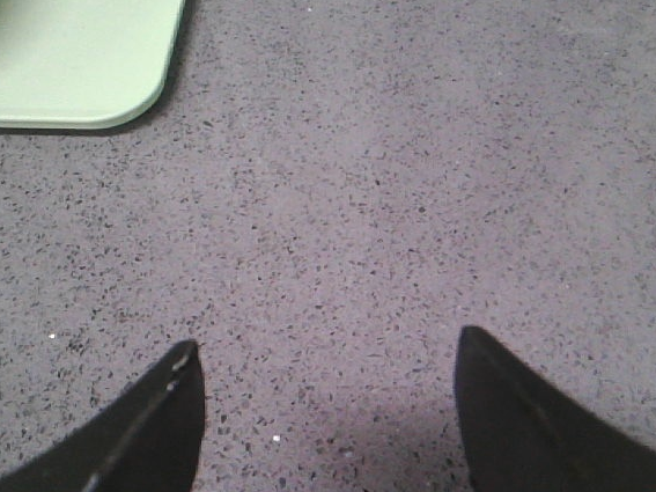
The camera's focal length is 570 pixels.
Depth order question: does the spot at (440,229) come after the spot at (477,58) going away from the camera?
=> nope
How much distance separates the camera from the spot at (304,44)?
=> Maybe 34.0 cm.
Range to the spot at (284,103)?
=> Approximately 31.5 cm.
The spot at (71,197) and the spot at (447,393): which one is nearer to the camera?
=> The spot at (447,393) is nearer the lens.
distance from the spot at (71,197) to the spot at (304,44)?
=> Close to 16.1 cm.
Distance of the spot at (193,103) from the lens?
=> The spot at (193,103) sits about 31.4 cm away.
